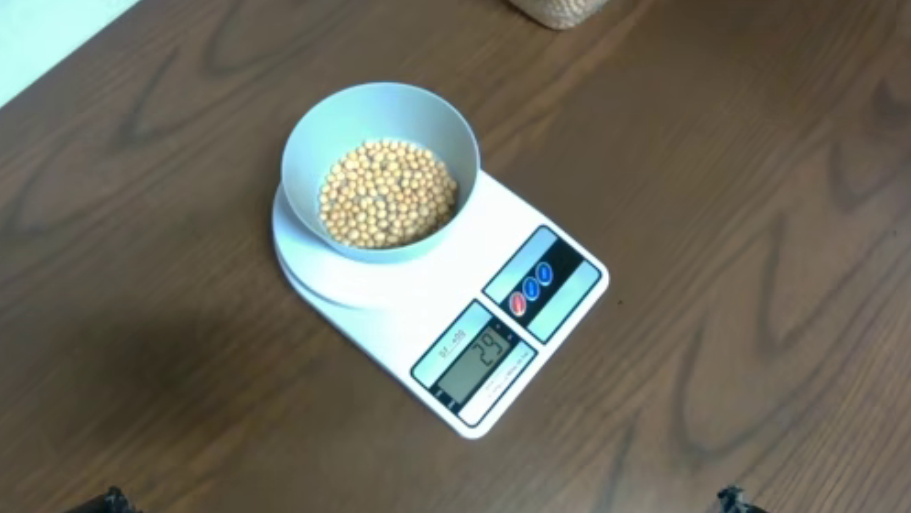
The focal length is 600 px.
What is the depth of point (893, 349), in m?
0.407
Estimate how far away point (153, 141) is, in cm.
47.3
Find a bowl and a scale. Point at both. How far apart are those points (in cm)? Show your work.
Bowl: pixel (393, 112), depth: about 39.7 cm
Scale: pixel (460, 316), depth: about 39.6 cm
Gap across the image: about 14.3 cm
Depth gap = 39.7 - 39.6 = 0.1 cm
Distance = sqrt(gap across the image^2 + depth gap^2) = sqrt(14.3^2 + 0.1^2) = 14.3 cm
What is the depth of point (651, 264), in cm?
43.0
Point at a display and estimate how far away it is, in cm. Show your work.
Position in the image: (486, 352)
Edges: (448, 395), (499, 336)
Span in pixels = sqrt((499 - 448)^2 + (395 - 336)^2) = 78 px
Actual span: about 5.2 cm
Depth = focal length * actual span / span in pixels = 600 * 5.2 / 78 = 40.0 cm
